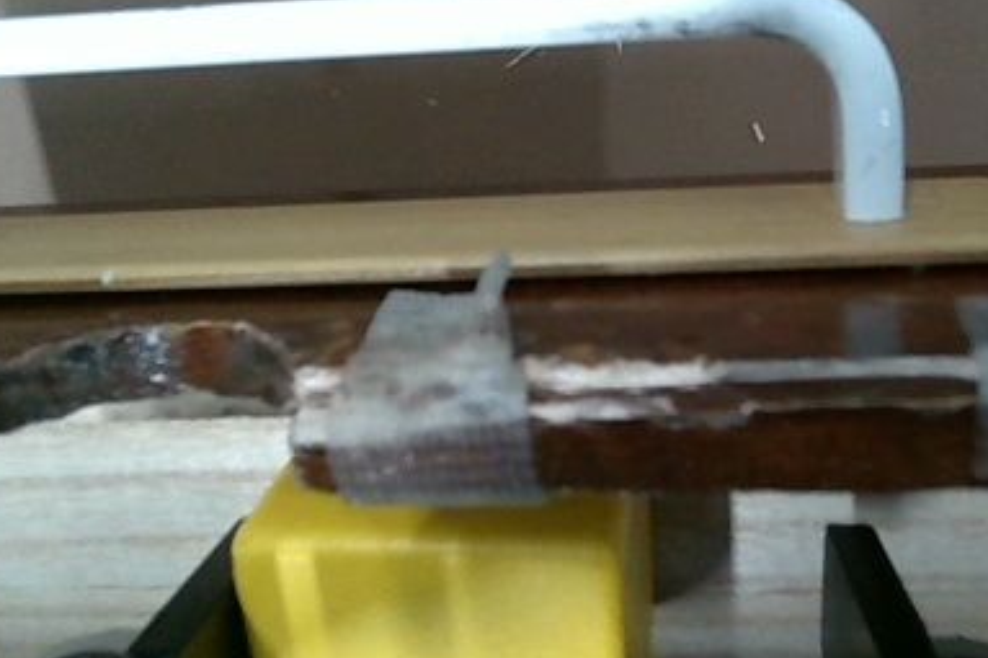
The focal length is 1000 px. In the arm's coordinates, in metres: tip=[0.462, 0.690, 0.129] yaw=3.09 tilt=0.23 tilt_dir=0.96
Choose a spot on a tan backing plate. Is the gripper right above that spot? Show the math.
Tan backing plate: at (447, 236)
Where the gripper would land: (564, 555)
Error right in the image ~ -0.009 m
Error up in the image ~ 0.063 m
Image right, in the arm's axes = (cos(yaw), sin(yaw)) = (cos(3.09), sin(3.09)) = (-0.999, 0.052)
Image up, in the arm's axes = (-sin(yaw), cos(yaw)) = (-0.052, -0.999)
Move = error right * image right + error up * image up = -0.009 * (-0.999, 0.052) + 0.063 * (-0.052, -0.999) = (0.006, -0.063) m
New position = tip + move = (0.462, 0.690) + (0.006, -0.063) = (0.468, 0.627) m
Length of the move = sqrt(0.006**2 + (-0.063)**2) = 0.063 m
Lined up (within 0.02 m)? 0.063 >= 0.02, so no
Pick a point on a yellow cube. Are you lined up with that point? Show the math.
Yellow cube: at (447, 654)
Where the gripper would land: (564, 555)
Error right in the image ~ -0.009 m
Error up in the image ~ 0.013 m (measured parallel to the ground, though from here the point appears below the landing spot)
Image right, in the arm's axes = (cos(yaw), sin(yaw)) = (cos(3.09), sin(3.09)) = (-0.999, 0.052)
Image up, in the arm's axes = (-sin(yaw), cos(yaw)) = (-0.052, -0.999)
Move = error right * image right + error up * image up = -0.009 * (-0.999, 0.052) + 0.013 * (-0.052, -0.999) = (0.008, -0.013) m
New position = tip + move = (0.462, 0.690) + (0.008, -0.013) = (0.470, 0.677) m
Length of the move = sqrt(0.008**2 + (-0.013)**2) = 0.015 m
Lined up (within 0.02 m)? 0.015 < 0.02, so yes
